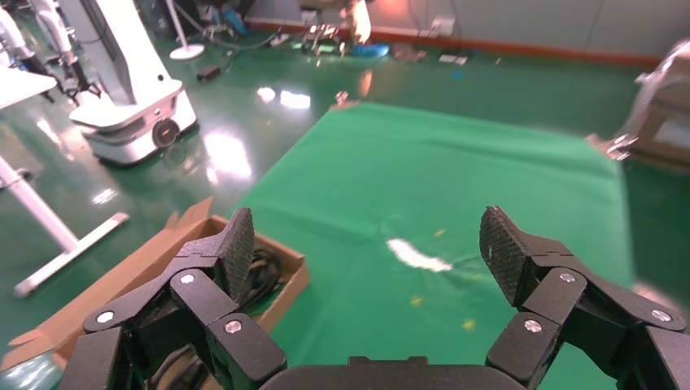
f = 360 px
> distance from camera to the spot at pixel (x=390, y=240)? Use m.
Depth: 0.538 m.
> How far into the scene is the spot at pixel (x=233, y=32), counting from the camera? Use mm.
The spot at pixel (x=233, y=32) sits about 3836 mm away.
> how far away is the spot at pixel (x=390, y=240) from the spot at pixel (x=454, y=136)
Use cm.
I'd say 30.9 cm.
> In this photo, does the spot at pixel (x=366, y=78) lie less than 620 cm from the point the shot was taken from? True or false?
True.
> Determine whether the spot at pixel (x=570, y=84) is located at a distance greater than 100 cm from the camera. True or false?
True.
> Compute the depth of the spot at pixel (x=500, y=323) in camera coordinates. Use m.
About 0.432 m from the camera.
